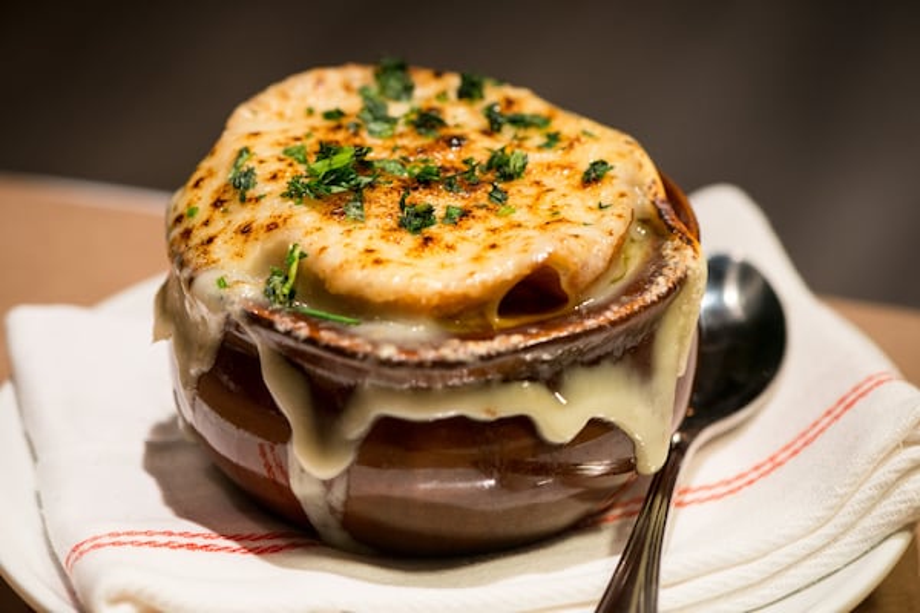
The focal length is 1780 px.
What width must the gripper clear to close on the melted cheese @ (428, 259), in centimetres?
11.4 centimeters

Could you tell me whether the french onion soup would fit into a gap 7 centimeters wide? Write 1 for yes and 0 for no.
0

Give me the range from the camera to the bubbled cheese top @ (411, 195). I need it in centimetres.
39.3 centimeters

